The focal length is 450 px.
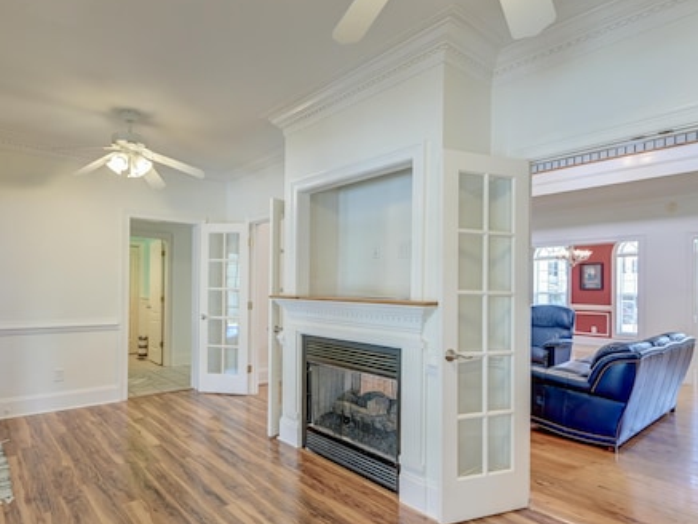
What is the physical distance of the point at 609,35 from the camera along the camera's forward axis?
2.49 m

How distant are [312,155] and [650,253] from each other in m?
5.97

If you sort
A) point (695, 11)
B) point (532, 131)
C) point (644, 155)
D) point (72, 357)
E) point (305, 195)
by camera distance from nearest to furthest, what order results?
point (695, 11), point (532, 131), point (305, 195), point (72, 357), point (644, 155)

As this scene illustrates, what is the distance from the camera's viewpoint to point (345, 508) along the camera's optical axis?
8.24 feet

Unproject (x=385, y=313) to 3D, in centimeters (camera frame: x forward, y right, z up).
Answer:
(282, 21, -33)

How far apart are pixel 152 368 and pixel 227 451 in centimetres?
378

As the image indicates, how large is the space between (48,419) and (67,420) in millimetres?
210

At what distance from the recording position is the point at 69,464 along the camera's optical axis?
9.60ft

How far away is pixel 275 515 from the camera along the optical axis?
7.84 ft

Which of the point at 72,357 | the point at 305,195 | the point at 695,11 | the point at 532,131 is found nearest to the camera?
the point at 695,11

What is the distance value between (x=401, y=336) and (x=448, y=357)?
0.36 metres

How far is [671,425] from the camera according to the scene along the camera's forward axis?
4.51 metres

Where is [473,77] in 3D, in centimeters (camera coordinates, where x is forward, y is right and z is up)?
(283, 72, 108)

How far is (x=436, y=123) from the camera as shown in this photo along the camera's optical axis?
2673 mm

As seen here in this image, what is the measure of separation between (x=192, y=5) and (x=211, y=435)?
122 inches

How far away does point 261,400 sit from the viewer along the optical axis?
4.90 metres

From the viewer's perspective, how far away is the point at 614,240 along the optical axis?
7563mm

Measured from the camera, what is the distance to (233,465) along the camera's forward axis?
305 cm

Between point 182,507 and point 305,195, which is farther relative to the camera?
point 305,195

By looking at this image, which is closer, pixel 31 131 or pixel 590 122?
pixel 590 122

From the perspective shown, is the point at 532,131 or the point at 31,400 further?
the point at 31,400

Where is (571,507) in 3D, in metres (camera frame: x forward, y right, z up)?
(2.69, 1.29, -1.44)

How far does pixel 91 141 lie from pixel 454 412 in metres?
4.05
